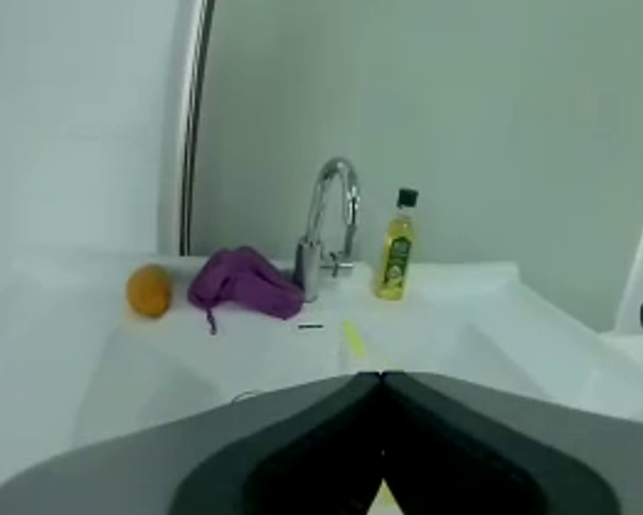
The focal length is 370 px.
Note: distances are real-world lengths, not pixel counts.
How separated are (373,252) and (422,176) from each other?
21.8 cm

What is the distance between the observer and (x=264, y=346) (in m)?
0.608

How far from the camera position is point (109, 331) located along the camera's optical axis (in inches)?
20.47

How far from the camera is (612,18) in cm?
75.7

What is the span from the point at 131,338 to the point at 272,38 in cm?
59.9

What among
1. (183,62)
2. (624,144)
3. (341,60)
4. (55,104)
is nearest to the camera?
(55,104)

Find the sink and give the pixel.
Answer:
(20,336)

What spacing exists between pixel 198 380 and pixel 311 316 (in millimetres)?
202

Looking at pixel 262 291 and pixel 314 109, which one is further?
pixel 314 109

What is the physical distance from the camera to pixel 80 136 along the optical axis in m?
0.539

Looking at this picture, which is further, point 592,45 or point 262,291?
point 592,45

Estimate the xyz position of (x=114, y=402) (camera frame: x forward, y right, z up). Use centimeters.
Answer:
(43.2, -25.4, -18.2)

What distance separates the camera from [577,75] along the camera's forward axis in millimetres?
809

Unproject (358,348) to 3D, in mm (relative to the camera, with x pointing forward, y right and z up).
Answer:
(618, 59, -153)

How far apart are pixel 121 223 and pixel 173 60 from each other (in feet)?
0.927

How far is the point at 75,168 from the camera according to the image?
0.557 meters

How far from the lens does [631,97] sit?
0.869 m

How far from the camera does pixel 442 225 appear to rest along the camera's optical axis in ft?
2.949
